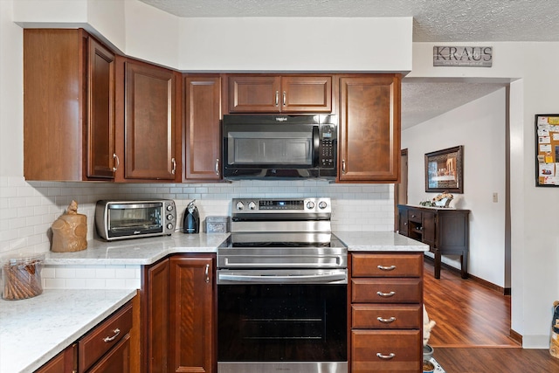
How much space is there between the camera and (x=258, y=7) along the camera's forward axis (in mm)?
2109

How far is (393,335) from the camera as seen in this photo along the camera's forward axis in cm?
197

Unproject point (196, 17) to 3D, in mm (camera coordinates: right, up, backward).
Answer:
(-578, 1169, -2223)

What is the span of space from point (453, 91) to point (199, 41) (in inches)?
127

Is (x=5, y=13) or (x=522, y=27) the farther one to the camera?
(x=522, y=27)

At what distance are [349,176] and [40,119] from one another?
186 cm

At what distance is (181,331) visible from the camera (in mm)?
1936

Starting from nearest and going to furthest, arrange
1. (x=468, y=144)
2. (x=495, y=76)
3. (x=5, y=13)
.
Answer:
(x=5, y=13) < (x=495, y=76) < (x=468, y=144)

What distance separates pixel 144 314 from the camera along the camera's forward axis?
1.68 metres

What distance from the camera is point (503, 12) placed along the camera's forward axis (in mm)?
2135

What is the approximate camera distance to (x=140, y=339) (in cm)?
164

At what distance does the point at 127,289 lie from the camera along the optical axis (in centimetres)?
163

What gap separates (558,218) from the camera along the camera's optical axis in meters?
2.58

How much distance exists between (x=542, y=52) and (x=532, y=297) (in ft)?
6.51

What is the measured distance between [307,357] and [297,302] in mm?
338

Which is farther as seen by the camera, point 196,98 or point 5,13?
point 196,98

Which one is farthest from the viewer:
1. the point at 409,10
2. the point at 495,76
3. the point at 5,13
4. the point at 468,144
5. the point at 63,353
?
the point at 468,144

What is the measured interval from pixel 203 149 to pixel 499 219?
3.70 m

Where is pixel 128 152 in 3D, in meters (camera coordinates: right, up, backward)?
(-0.95, 0.21, -2.01)

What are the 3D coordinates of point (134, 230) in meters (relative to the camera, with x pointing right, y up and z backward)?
(-0.99, -0.30, -2.19)

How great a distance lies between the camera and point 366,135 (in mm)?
2266

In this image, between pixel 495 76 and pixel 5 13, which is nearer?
pixel 5 13

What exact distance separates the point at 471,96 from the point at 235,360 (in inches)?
168
